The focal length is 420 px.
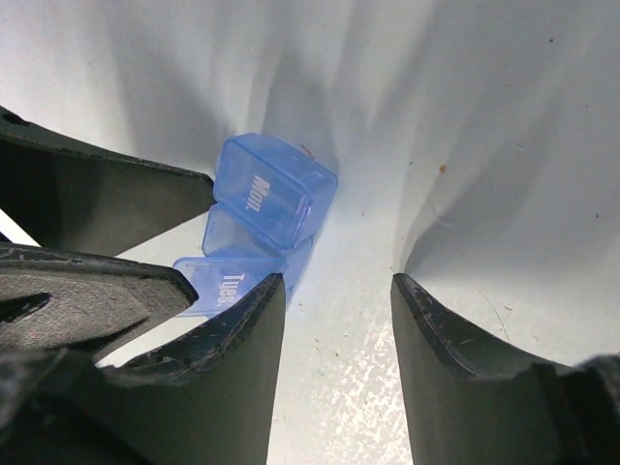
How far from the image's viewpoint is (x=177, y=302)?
0.414 ft

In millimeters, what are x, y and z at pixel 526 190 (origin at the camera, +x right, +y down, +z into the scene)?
(64, -12, 118)

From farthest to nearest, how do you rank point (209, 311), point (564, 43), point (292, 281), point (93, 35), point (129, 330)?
point (93, 35) → point (292, 281) → point (209, 311) → point (129, 330) → point (564, 43)

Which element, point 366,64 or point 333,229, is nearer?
point 366,64

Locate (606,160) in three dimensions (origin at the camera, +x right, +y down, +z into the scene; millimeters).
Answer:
(79, -19, 104)

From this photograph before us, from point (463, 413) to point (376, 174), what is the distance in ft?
0.309

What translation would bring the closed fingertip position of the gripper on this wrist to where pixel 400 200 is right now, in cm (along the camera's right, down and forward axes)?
(2.1, -2.9, -0.7)

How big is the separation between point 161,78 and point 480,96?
0.135m

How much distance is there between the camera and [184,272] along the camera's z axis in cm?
14.2

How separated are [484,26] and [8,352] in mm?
160

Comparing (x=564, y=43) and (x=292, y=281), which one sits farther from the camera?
(x=292, y=281)

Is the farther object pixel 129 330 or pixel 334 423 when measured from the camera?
pixel 334 423

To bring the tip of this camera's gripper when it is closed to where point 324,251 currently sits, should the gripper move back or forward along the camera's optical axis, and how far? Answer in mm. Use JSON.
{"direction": "forward", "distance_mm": 19}

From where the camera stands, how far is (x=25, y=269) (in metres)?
0.109

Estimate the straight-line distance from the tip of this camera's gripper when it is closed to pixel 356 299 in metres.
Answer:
0.022

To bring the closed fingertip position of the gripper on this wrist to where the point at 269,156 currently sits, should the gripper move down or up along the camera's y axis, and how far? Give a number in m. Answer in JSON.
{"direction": "up", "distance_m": 0.044}

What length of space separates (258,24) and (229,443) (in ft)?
0.439

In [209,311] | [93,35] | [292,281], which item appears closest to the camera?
[209,311]

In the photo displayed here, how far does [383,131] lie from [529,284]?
6.8 centimetres

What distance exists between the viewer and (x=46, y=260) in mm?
113

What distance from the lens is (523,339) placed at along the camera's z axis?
0.134 meters

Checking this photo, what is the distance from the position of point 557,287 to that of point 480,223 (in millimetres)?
30

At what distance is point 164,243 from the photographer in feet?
0.736

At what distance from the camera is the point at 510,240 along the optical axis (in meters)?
0.125

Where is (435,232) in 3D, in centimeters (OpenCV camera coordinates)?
(4.2, 0.0, 13.8)

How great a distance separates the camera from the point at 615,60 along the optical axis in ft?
0.317

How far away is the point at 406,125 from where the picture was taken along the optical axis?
0.432 ft
